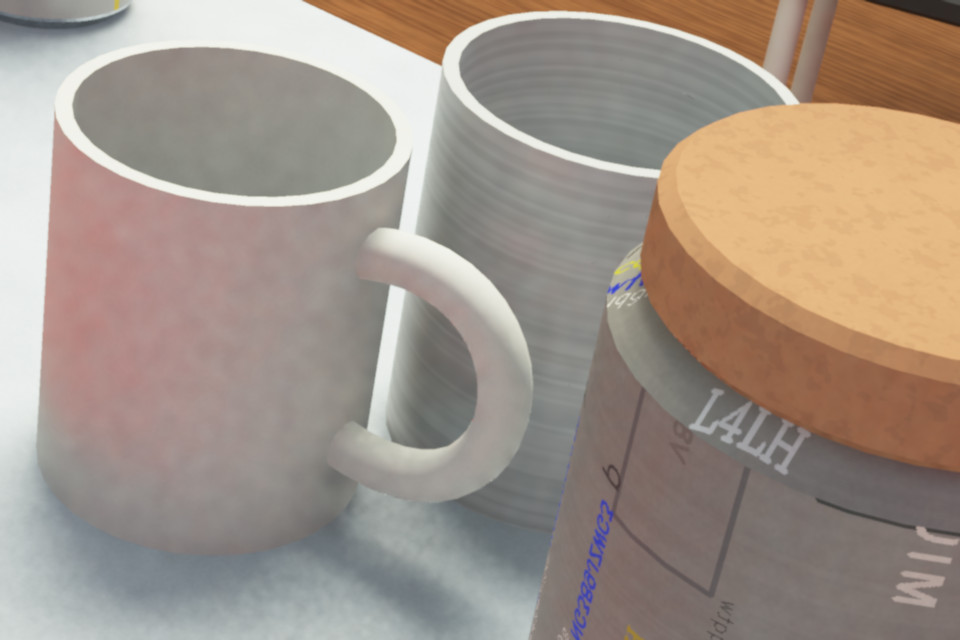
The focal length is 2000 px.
(1) Camera distance of point (175, 261)? In mm, please.
Solution: 347 millimetres
(2) What's the length of the vector from point (117, 391) to the mug at (243, 302)? In mm, please.
Solution: 32 millimetres
(3) How far off is point (829, 1) from point (548, 6)? In mm, please.
Solution: 659 millimetres
